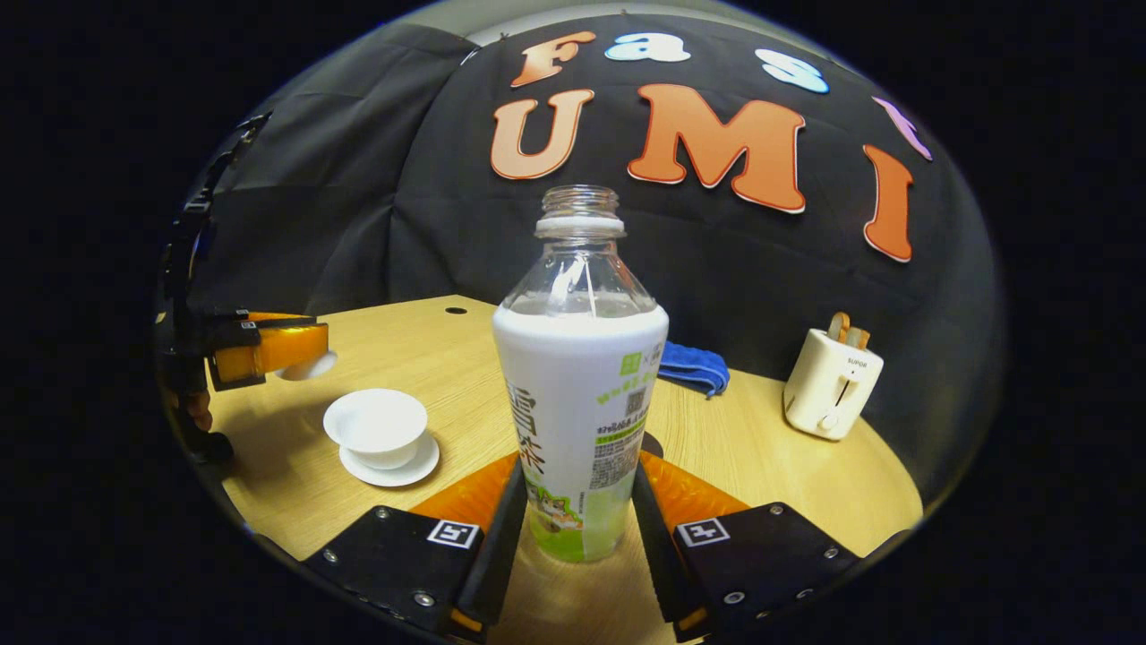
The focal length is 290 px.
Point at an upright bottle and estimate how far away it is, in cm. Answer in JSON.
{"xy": [580, 375], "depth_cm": 7.9}
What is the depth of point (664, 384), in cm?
48.2
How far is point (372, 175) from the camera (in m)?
0.587
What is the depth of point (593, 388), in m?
0.081
